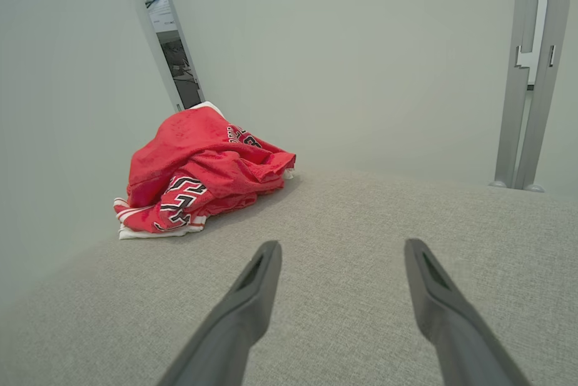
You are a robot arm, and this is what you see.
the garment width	22.6 cm.
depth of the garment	38.4 cm.
